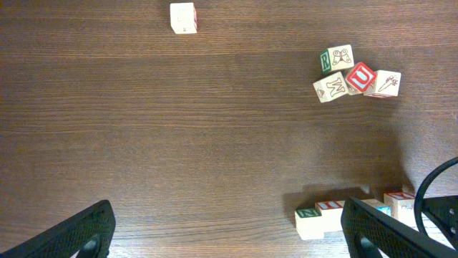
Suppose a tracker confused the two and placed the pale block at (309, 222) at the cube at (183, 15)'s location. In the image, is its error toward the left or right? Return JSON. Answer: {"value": "left"}
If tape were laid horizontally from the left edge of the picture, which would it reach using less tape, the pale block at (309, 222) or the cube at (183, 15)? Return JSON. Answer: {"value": "the cube"}
